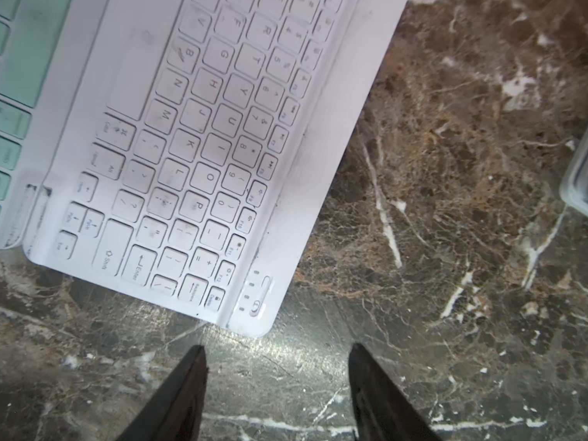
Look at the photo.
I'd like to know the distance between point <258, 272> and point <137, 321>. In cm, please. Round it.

8 cm

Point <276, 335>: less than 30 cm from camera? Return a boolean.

true

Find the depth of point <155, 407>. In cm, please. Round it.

7 cm

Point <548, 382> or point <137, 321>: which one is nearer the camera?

point <137, 321>

